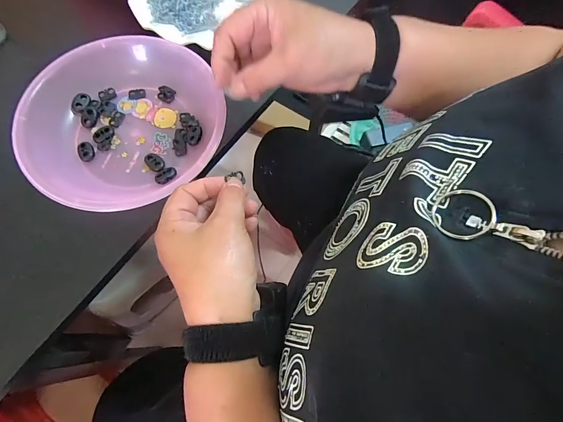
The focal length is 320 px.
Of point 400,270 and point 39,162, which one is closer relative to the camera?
point 400,270

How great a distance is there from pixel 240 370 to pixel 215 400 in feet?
0.068

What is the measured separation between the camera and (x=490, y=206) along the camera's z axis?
16.7 centimetres

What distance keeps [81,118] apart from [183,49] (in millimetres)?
128

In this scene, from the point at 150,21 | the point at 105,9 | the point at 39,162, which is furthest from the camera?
the point at 105,9

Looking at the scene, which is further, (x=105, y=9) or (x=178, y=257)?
(x=105, y=9)

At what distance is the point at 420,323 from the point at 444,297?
16mm

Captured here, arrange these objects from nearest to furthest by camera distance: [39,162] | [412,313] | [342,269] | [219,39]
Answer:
[412,313]
[342,269]
[219,39]
[39,162]

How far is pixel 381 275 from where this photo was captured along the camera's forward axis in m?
0.167

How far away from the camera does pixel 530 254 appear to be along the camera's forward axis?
0.146m

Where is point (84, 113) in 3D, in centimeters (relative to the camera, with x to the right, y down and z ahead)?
(-20.4, -10.1, 33.5)

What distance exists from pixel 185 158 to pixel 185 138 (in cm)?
2.2

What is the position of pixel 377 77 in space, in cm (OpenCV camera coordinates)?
(8.3, -11.5, 28.5)

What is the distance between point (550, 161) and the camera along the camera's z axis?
6.56 inches

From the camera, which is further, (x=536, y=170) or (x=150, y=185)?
(x=150, y=185)

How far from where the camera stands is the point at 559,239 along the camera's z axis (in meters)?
0.144

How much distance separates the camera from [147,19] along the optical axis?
0.376 meters

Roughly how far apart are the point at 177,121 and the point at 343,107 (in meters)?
0.174

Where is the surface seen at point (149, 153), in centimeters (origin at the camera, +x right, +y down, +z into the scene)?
(-13.6, -5.8, 33.1)

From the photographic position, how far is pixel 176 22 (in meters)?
0.381

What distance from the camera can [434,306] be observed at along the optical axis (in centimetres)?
14.9

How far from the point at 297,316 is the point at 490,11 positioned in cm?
87.7

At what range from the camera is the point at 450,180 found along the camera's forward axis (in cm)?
18.6
